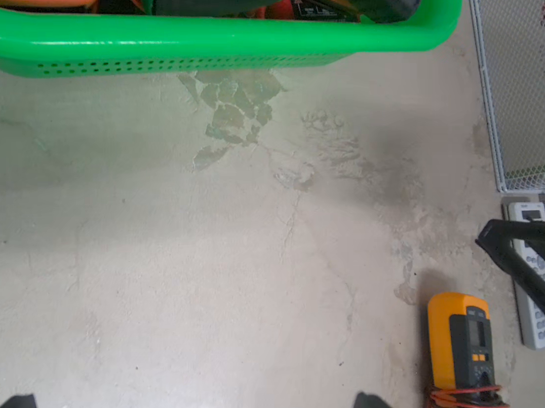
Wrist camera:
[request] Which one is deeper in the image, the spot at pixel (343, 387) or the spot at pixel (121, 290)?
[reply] The spot at pixel (343, 387).
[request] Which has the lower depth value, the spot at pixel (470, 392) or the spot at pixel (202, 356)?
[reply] The spot at pixel (202, 356).
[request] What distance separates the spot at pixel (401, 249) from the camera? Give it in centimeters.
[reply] Approx. 36.6 cm.
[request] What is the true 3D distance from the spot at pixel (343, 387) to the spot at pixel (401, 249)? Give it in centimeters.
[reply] Approx. 14.2 cm.
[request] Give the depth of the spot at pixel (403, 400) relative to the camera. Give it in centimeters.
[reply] Approx. 33.5 cm.
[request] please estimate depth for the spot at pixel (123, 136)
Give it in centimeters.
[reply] Approx. 21.3 cm.
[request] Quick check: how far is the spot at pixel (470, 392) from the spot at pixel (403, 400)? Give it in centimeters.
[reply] Approx. 5.3 cm.
